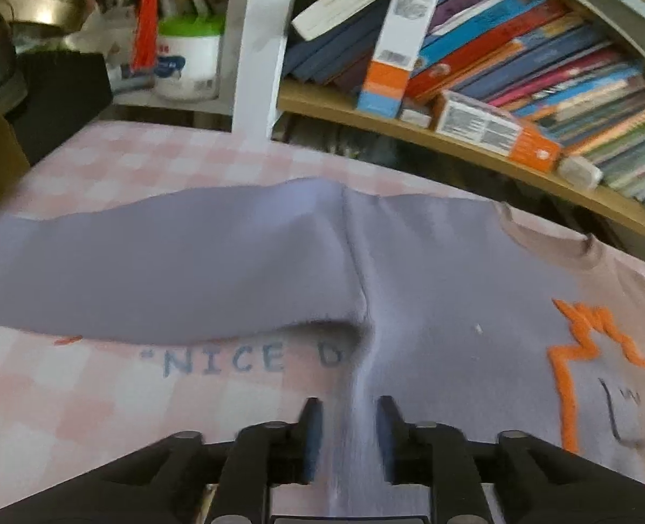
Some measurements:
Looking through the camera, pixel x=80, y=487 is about 61 millimetres away.
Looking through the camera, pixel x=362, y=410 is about 178 millimetres away.
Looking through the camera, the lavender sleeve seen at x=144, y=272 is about 234 millimetres away.
